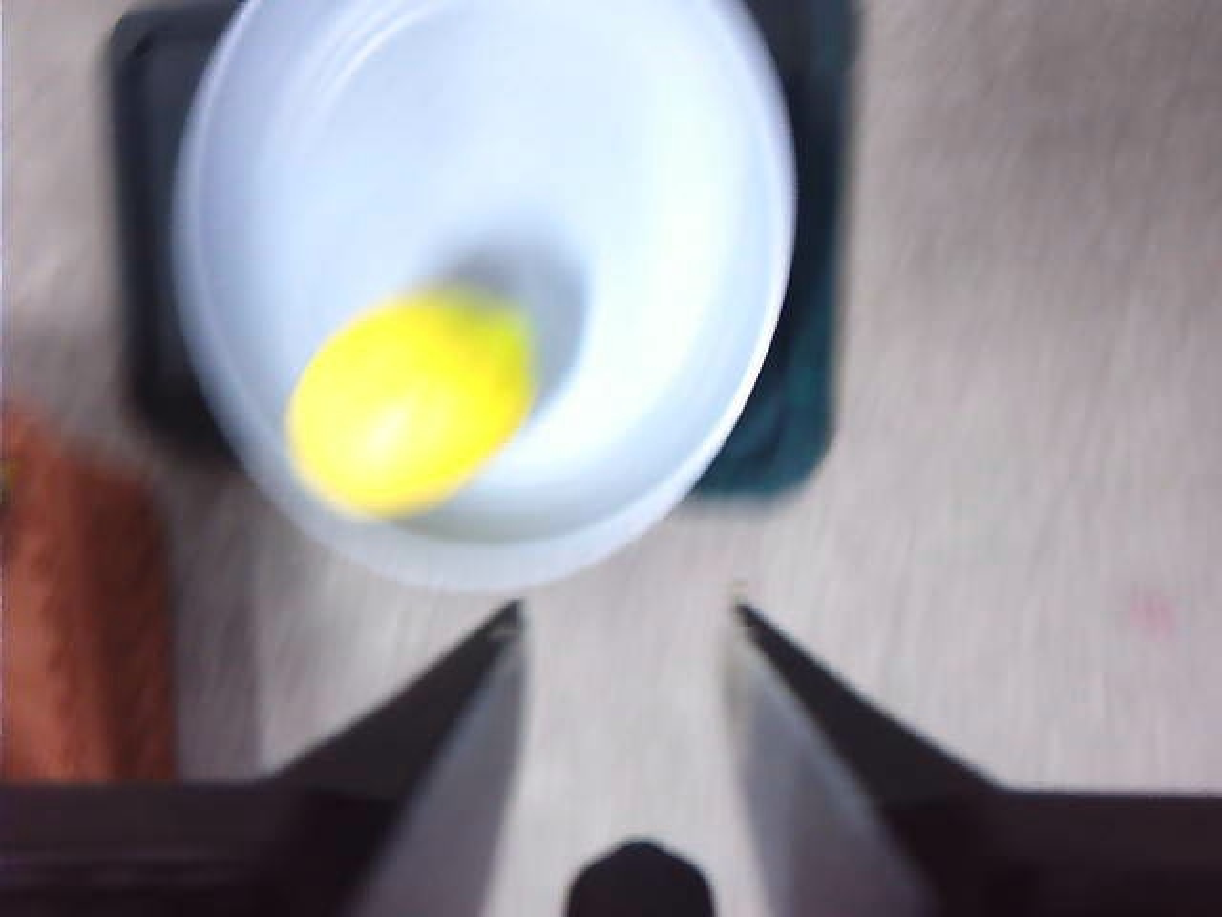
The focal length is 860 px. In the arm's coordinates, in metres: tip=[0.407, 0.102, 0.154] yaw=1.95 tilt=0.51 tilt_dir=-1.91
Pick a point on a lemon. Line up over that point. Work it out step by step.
Lemon: at (417, 390)
Where the gripper would land: (809, 540)
Offset right in the picture: about -0.090 m
Offset up in the picture: about 0.042 m
Picture right, in the arm's axes = (cos(yaw), sin(yaw)) = (cos(1.95), sin(1.95)) = (-0.370, 0.929)
Picture up, in the arm's axes = (-sin(yaw), cos(yaw)) = (-0.929, -0.370)
Move = offset right * picture right + offset up * picture up = -0.090 * (-0.370, 0.929) + 0.042 * (-0.929, -0.370) = (-0.006, -0.099) m
New position = tip + move = (0.407, 0.102) + (-0.006, -0.099) = (0.401, 0.003) m
Length of the move = sqrt((-0.006)^2 + (-0.099)^2) = 0.099 m
Lined up before moving (within 0.02 m)? 0.099 >= 0.02, so no
